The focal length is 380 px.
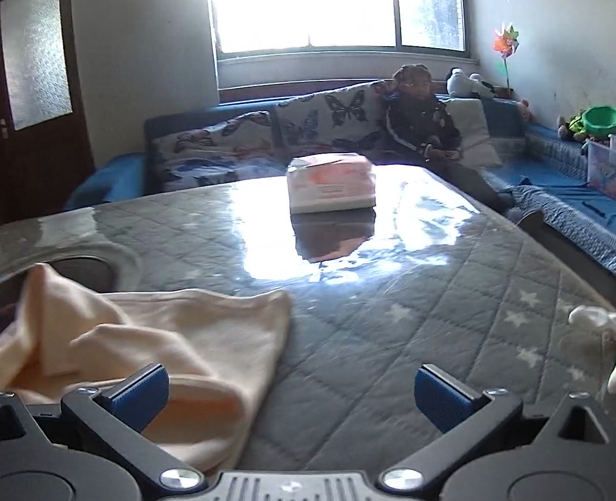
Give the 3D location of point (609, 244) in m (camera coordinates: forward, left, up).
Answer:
(1.087, -1.118, 0.044)

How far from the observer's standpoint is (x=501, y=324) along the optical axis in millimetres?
274

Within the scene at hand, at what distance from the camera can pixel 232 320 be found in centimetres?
28.5

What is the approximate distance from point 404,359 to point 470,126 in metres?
2.09

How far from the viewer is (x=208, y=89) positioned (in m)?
1.93

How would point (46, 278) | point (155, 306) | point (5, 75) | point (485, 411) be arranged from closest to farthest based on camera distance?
1. point (485, 411)
2. point (46, 278)
3. point (155, 306)
4. point (5, 75)

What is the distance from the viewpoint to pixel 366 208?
0.50 meters

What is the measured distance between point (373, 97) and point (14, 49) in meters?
2.37

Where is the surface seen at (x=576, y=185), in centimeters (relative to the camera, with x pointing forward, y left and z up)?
(159.0, -138.3, 35.5)

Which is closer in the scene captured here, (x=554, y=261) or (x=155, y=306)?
(x=155, y=306)

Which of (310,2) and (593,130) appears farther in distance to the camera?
(310,2)

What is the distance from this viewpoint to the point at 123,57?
5.680ft

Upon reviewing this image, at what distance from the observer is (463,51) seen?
2735 millimetres

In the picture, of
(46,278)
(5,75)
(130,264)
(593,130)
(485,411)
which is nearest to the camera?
(485,411)

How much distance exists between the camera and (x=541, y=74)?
2.03 m

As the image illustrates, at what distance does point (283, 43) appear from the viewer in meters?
2.53

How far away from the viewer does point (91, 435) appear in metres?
0.06

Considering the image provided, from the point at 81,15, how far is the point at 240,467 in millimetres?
2330

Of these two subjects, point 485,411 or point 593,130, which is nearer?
point 485,411

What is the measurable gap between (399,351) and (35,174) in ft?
8.57

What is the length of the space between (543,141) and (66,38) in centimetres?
287.1

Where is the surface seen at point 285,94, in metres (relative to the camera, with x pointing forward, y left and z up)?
(2.324, 0.136, 1.014)

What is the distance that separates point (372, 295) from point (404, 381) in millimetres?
102
